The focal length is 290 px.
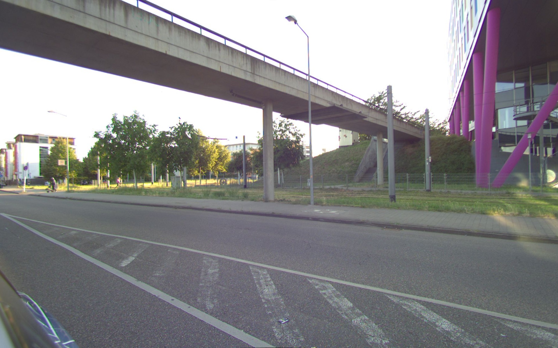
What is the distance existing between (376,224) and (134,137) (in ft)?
81.3

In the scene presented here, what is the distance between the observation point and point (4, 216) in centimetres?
1168

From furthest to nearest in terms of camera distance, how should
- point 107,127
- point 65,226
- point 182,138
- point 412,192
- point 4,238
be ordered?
1. point 107,127
2. point 182,138
3. point 412,192
4. point 65,226
5. point 4,238

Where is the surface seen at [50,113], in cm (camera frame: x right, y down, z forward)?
(-2402, -622, 3101)

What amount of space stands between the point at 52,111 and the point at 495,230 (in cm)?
3859

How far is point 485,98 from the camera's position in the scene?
21356 mm

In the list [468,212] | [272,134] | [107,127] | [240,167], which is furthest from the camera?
[240,167]

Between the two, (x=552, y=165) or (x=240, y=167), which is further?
(x=240, y=167)

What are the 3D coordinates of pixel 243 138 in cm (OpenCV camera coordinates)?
(-378, -398, 3461)

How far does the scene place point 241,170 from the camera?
40.1 meters

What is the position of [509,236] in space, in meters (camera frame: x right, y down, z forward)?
(5.80, 1.52, 7.17)

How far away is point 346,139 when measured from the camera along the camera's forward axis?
46614 millimetres

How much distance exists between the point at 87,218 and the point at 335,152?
38727 millimetres

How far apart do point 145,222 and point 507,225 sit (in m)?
11.2

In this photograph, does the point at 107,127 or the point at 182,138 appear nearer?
the point at 182,138

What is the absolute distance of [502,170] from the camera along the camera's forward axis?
968 inches

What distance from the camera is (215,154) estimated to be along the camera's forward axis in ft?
186

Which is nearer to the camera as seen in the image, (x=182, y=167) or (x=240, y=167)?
(x=182, y=167)

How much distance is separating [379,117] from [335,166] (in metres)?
16.0

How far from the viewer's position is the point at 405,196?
68.2 feet

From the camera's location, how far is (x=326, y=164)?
43.6 meters

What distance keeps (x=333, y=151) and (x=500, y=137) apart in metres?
21.8

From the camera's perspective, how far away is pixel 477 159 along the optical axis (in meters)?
25.6
